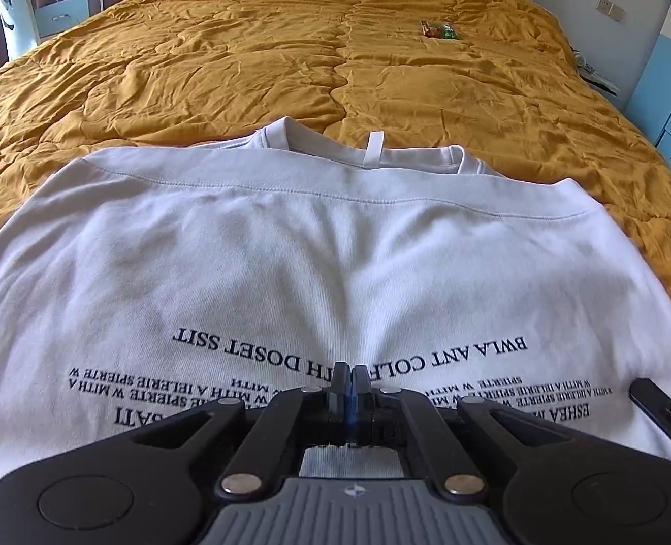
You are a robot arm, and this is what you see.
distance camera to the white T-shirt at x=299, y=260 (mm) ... 210
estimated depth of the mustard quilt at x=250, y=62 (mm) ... 493
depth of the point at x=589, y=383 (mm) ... 161
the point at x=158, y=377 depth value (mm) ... 144
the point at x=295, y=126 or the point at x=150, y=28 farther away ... point at x=150, y=28
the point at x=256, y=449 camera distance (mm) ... 71
